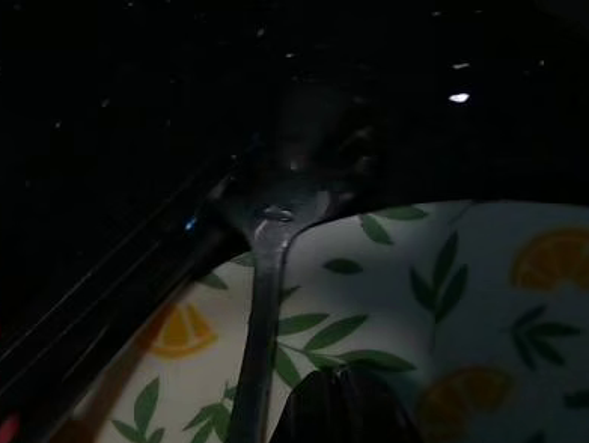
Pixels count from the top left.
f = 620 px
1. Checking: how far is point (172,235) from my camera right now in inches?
Approx. 5.7 inches.
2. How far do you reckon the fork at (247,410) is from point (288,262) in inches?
Approx. 1.4 inches.
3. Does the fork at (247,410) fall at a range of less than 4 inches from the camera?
No.
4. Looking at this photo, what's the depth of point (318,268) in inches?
Approx. 5.4 inches.
